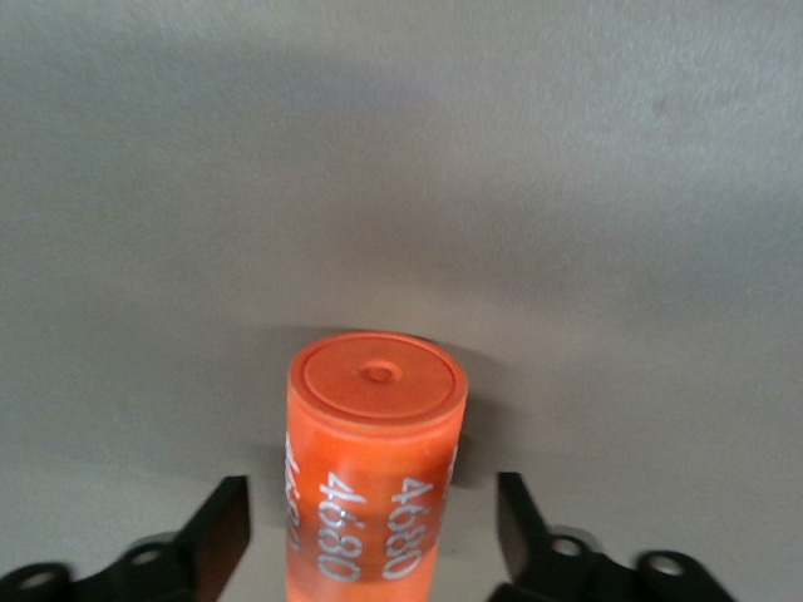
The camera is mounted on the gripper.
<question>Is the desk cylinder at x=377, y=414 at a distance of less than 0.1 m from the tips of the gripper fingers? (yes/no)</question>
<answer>Yes</answer>
